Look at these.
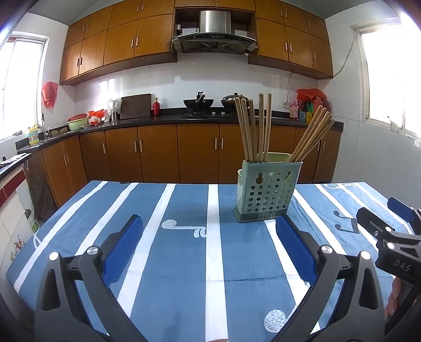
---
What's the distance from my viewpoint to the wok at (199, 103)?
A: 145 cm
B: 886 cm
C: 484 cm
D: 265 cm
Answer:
A
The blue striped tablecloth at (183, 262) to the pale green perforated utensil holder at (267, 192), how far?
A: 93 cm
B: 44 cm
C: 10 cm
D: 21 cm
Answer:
D
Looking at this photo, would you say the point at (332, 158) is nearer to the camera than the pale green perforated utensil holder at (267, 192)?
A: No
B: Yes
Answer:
A
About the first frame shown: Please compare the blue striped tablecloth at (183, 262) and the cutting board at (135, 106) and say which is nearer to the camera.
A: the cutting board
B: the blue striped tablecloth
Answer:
B
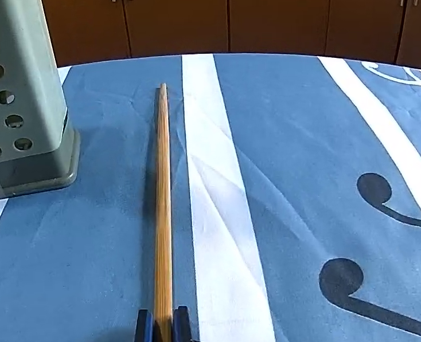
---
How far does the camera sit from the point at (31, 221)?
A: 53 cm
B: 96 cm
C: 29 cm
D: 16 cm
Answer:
D
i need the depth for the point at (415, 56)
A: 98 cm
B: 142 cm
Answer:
B
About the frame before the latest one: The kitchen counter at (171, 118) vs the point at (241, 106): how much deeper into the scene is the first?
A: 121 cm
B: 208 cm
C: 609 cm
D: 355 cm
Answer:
A
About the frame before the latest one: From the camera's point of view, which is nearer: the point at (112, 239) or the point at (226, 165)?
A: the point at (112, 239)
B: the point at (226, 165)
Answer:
A
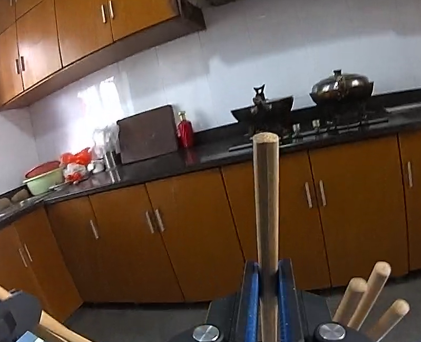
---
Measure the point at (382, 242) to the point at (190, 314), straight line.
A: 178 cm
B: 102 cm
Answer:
B
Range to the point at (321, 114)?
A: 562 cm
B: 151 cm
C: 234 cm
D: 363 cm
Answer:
B
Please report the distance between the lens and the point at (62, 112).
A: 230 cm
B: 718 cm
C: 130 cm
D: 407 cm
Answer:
A
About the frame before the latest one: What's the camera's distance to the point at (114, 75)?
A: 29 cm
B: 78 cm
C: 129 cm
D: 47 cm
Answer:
A
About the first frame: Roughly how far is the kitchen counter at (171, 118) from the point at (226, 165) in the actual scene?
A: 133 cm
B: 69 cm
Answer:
B
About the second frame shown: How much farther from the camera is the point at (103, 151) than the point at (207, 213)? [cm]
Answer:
4 cm
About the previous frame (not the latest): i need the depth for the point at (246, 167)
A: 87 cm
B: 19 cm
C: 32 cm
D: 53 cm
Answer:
B
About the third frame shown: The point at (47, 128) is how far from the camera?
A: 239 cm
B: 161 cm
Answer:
A
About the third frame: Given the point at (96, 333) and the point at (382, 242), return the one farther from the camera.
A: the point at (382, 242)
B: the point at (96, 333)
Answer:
B
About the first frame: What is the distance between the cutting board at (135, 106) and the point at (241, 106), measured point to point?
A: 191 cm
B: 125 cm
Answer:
A
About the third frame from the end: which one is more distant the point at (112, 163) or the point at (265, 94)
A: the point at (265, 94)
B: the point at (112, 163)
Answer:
A
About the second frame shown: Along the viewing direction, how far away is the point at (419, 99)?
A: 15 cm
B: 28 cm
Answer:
B
